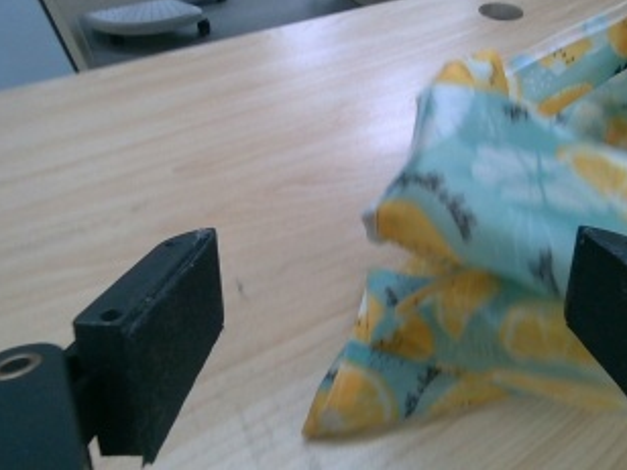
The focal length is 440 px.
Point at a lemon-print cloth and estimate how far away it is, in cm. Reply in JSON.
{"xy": [560, 129], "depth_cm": 15.4}
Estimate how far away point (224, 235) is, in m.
0.272
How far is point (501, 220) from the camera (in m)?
0.138
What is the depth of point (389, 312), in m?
0.204
